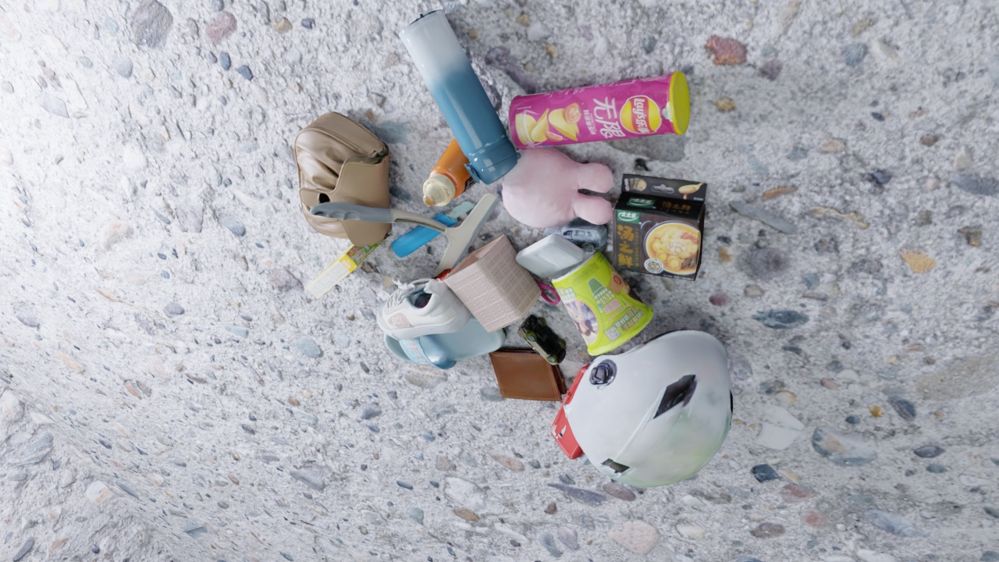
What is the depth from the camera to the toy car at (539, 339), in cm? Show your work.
Edges: (524, 319), (563, 360)
Actual size parallel to the image plane ≈ 9.0 cm
Size in the image = sqrt((563 - 524)^2 + (360 - 319)^2) = 57 px
Focal length ≈ 720 px
Distance from the camera = focal length * actual size / size in the image = 720 * 9.0 / 57 = 113.7 cm
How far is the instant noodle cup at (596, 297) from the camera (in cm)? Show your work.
Edges: (576, 266), (627, 341)
Actual size parallel to the image plane ≈ 12.9 cm
Size in the image = sqrt((627 - 576)^2 + (341 - 266)^2) = 91 px
Distance from the camera = focal length * actual size / size in the image = 720 * 12.9 / 91 = 102.1 cm
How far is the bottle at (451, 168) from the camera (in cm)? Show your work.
Edges: (462, 151), (426, 205)
Actual size parallel to the image plane ≈ 8.6 cm
Size in the image = sqrt((462 - 426)^2 + (205 - 151)^2) = 65 px
Distance from the camera = focal length * actual size / size in the image = 720 * 8.6 / 65 = 95.3 cm
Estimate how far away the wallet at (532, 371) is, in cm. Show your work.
Edges: (494, 374), (563, 377)
Actual size parallel to the image plane ≈ 11.8 cm
Size in the image = sqrt((563 - 494)^2 + (377 - 374)^2) = 69 px
Distance from the camera = focal length * actual size / size in the image = 720 * 11.8 / 69 = 123.1 cm
